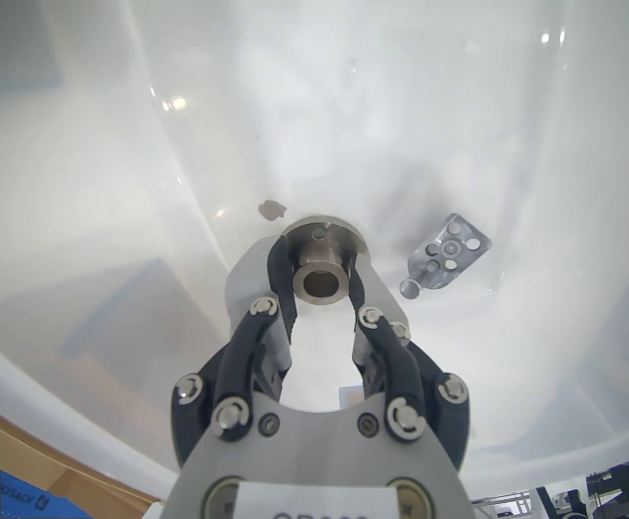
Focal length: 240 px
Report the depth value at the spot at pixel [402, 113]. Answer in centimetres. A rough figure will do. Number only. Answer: 9
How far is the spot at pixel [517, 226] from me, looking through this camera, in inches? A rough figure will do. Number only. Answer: 5
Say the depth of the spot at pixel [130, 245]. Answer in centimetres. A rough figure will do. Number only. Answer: 12
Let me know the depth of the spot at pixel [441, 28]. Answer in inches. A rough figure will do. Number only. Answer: 3
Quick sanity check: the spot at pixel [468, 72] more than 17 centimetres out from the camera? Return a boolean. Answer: false
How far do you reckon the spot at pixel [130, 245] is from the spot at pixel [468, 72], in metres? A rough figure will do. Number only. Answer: 0.17
